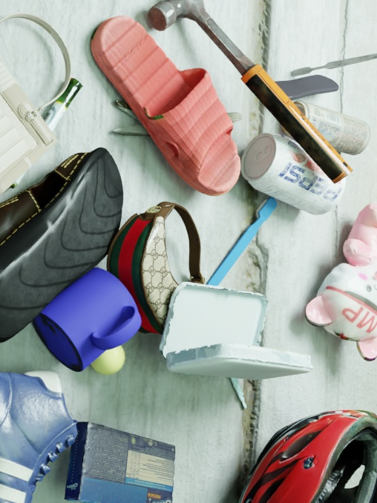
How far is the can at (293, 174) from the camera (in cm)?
92.0
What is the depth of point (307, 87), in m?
0.959
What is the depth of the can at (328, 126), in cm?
97.7
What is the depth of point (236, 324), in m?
0.759
